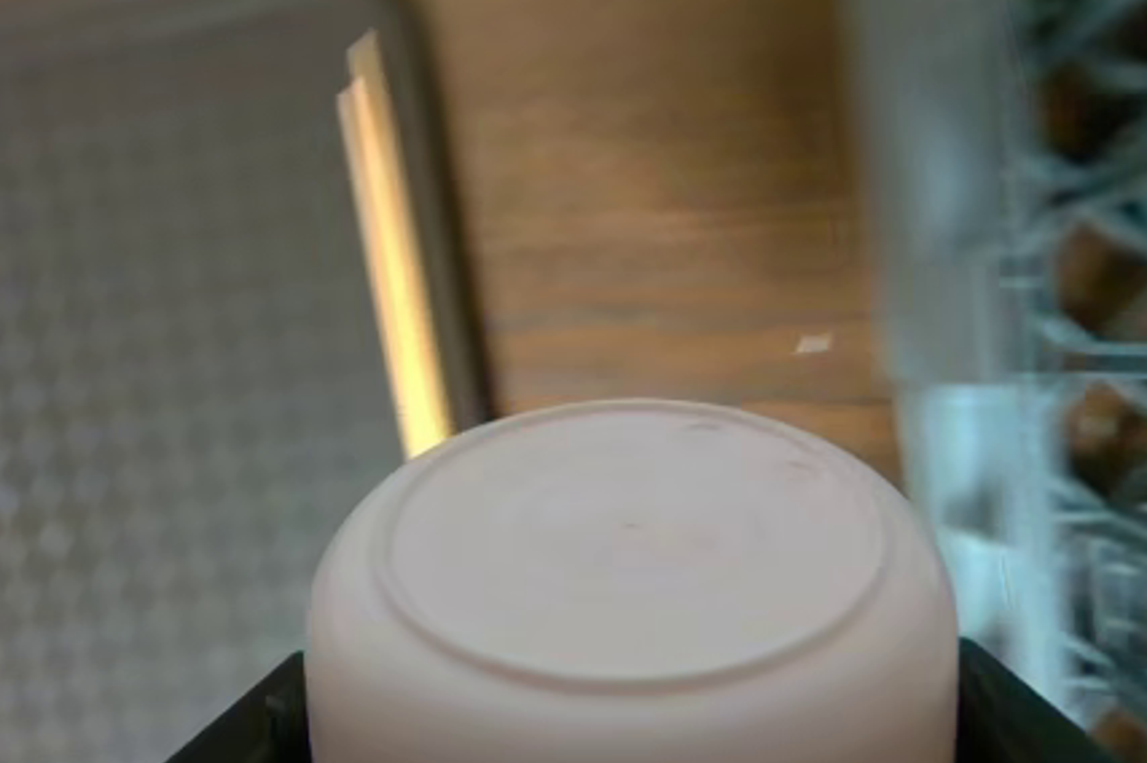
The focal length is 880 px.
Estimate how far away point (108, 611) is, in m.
0.320
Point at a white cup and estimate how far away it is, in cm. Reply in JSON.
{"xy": [635, 659], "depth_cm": 7.5}
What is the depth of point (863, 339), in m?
0.303
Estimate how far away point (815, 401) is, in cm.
30.5
